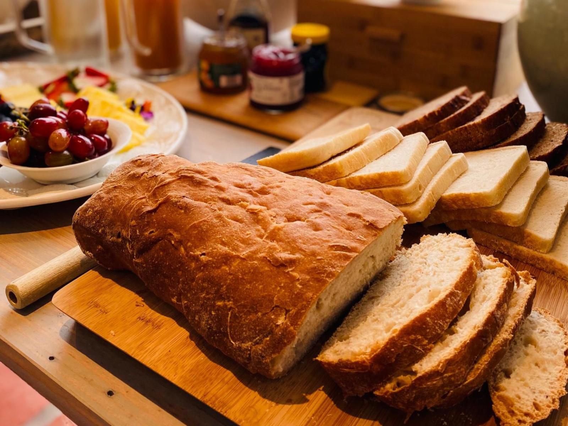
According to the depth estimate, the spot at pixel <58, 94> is 99.6 centimeters from the camera.
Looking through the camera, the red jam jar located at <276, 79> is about 98.4 centimeters away.
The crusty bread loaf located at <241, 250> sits 65.4 centimeters from the camera.
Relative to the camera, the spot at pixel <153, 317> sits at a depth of 69.1 centimeters.
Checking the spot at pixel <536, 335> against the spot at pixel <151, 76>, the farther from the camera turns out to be the spot at pixel <151, 76>.
